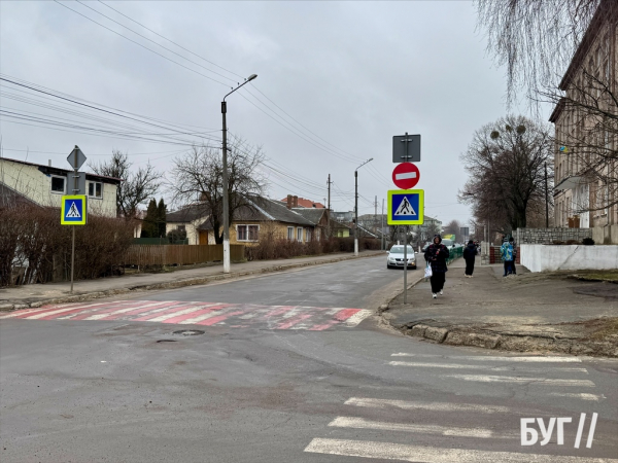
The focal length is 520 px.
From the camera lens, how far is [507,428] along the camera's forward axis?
4527 mm

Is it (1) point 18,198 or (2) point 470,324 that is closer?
(2) point 470,324

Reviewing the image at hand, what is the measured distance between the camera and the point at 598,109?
1001 cm

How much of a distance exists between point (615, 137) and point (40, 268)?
17713 millimetres

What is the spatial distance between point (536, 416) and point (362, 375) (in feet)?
7.19

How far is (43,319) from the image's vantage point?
11328 mm

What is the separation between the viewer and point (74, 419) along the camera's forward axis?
16.1ft

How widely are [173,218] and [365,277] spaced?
129ft

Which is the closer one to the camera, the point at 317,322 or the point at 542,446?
the point at 542,446

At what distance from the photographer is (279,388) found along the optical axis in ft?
19.4

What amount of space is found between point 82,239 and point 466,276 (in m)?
16.3

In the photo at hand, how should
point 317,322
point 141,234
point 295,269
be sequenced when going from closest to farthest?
point 317,322 < point 295,269 < point 141,234

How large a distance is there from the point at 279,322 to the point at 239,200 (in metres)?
27.8

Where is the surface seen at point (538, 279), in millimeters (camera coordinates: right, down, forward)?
(7279, 1521, 16453)

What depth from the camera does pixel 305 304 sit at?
14.1 meters

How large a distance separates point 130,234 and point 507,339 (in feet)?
58.5

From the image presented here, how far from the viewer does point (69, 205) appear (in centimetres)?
1564

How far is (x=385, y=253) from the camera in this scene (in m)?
67.1

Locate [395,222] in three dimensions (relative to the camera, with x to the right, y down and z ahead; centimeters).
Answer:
(205, -21, 1232)

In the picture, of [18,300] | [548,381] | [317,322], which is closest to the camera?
[548,381]

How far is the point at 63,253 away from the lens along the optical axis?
18.8 m

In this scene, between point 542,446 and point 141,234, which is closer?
point 542,446

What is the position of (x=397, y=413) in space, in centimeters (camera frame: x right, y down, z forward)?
(85, 175, 498)
